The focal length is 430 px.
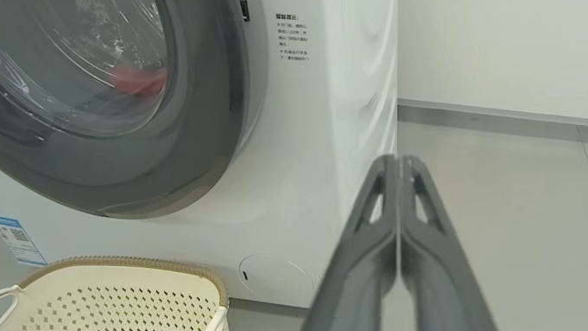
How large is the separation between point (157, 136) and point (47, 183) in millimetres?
173

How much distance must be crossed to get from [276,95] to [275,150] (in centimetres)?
6.8

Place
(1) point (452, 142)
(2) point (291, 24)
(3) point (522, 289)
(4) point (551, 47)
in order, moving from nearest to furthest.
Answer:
1. (2) point (291, 24)
2. (3) point (522, 289)
3. (4) point (551, 47)
4. (1) point (452, 142)

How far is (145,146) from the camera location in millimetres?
492

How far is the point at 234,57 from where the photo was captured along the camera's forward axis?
37.1 centimetres

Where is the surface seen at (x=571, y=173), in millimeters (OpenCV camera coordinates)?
(593, 22, 829)

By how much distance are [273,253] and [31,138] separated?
1.023 feet

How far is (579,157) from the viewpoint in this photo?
2.831 ft

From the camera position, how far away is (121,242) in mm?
660

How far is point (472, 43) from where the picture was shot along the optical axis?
0.859 meters

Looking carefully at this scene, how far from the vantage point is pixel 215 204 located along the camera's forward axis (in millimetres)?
553

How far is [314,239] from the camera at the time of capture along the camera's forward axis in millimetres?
538

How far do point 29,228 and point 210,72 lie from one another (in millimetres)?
480

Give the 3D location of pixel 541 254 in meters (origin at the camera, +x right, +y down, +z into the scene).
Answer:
(0.416, 0.156, 0.671)

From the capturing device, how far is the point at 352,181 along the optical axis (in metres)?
0.509

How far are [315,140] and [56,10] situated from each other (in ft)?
1.194

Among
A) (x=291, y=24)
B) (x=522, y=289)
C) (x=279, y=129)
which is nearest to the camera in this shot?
(x=291, y=24)

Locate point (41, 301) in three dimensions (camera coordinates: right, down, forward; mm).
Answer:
(-311, 169, 610)

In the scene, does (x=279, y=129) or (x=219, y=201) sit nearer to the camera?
(x=279, y=129)

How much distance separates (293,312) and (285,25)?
0.441 m

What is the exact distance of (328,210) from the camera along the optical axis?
1.647ft

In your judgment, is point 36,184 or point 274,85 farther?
point 36,184

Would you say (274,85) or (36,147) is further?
(36,147)
